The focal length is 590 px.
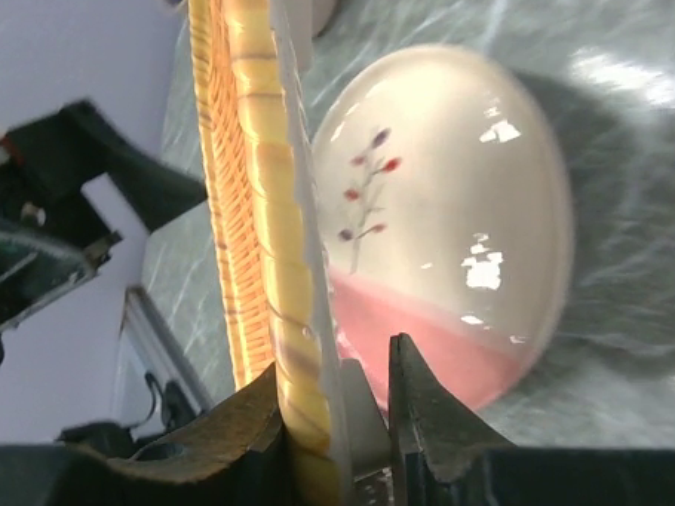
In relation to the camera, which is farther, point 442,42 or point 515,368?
point 442,42

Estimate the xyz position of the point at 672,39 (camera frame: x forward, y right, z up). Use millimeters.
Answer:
(259, 154, 98)

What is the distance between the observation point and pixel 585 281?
29.7 cm

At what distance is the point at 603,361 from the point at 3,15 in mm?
687

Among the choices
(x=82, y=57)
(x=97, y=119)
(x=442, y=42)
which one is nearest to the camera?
(x=442, y=42)

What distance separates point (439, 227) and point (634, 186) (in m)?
0.100

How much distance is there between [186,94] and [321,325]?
0.669m

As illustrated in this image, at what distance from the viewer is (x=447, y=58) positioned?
30.8cm

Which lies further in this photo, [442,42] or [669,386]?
[442,42]

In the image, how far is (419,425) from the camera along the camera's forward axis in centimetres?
8.4

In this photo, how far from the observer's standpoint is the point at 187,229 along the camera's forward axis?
717 mm

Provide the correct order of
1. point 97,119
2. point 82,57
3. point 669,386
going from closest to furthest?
point 669,386 < point 97,119 < point 82,57

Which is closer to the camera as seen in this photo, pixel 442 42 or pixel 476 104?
pixel 476 104

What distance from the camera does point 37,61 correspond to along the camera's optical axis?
2.261 ft

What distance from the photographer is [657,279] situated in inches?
10.50

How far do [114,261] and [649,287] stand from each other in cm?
75.7

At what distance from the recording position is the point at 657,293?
10.51 inches

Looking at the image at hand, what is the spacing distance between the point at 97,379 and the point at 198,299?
14.18 inches

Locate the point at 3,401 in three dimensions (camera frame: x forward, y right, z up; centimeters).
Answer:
(87.5, -48.9, -21.8)

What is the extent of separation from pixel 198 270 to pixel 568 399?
1.606ft

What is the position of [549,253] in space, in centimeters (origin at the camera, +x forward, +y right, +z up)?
(26.1, 9.7, 0.0)

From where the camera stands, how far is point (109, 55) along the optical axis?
28.47 inches

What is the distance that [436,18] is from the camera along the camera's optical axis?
1.240ft
